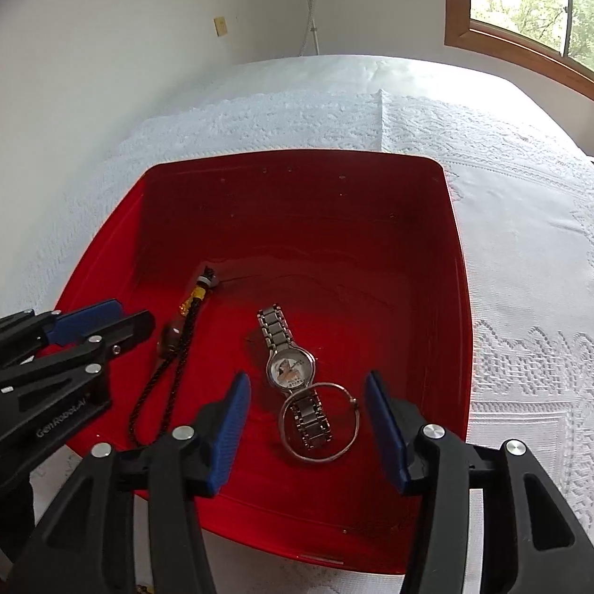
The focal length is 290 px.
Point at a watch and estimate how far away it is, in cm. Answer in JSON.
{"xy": [290, 369], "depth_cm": 16.8}
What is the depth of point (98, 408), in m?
0.081
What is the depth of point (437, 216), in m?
0.164
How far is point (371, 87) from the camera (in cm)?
42.3
